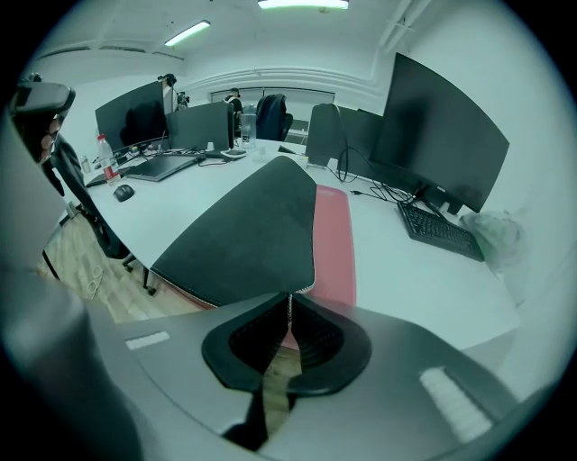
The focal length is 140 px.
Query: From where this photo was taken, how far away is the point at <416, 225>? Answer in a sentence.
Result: The picture puts the point at <416, 225> at a depth of 26.9 cm.
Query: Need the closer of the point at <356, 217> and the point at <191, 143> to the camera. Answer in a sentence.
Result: Checking the point at <356, 217> against the point at <191, 143>, the one with less depth is the point at <356, 217>.
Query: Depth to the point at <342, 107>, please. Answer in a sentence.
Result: In camera coordinates, the point at <342, 107> has a depth of 35.8 cm.
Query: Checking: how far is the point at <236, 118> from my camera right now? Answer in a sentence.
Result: In this image, the depth of the point at <236, 118> is roughly 59.6 cm.
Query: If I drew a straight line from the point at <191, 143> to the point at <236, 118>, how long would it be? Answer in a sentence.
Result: A straight line from the point at <191, 143> to the point at <236, 118> would be 29.1 cm long.
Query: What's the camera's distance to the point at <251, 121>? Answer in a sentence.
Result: The point at <251, 121> has a depth from the camera of 62.3 cm.
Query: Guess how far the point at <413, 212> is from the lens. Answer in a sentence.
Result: The camera's distance to the point at <413, 212> comes out to 30.6 cm.
